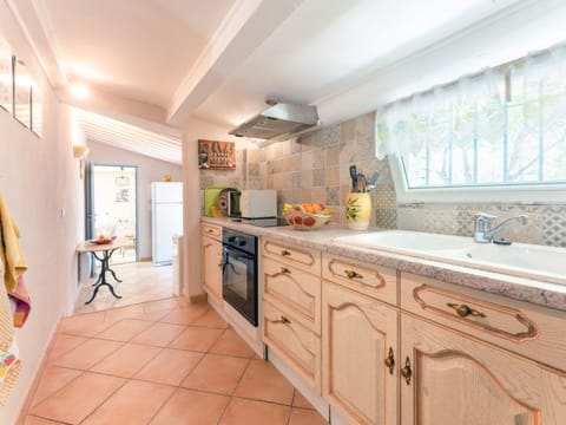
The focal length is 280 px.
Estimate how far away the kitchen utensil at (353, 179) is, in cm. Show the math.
Edges: (352, 164), (355, 190)
Real size ≈ 17.4 cm
Size in pixels = √((355 - 352)² + (190 - 164)²) = 26 px
Distance = focal length · real size / size in pixels = 280 · 17.4 / 26 = 187.4 cm
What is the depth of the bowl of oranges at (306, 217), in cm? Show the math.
Edges: (282, 214), (331, 214)
Real size ≈ 31.4 cm
Size in pixels = 331 - 282 = 49 px
Distance = focal length · real size / size in pixels = 280 · 31.4 / 49 = 179.4 cm
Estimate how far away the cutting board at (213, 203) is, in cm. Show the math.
Edges: (214, 186), (212, 216)
Real size ≈ 33.5 cm
Size in pixels = √((214 - 212)² + (216 - 186)²) = 30 px
Distance = focal length · real size / size in pixels = 280 · 33.5 / 30 = 312.7 cm
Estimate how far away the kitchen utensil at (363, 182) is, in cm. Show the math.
Edges: (361, 172), (362, 192)
Real size ≈ 12.9 cm
Size in pixels = √((362 - 361)² + (192 - 172)²) = 20 px
Distance = focal length · real size / size in pixels = 280 · 12.9 / 20 = 180.6 cm
